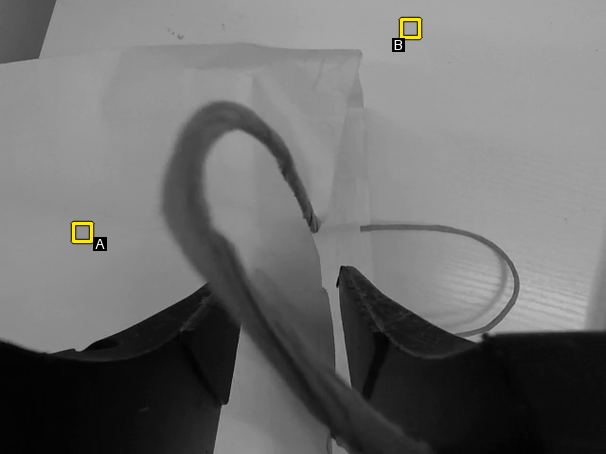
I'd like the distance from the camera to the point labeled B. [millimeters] 289 millimetres
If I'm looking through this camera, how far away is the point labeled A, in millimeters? 302 millimetres
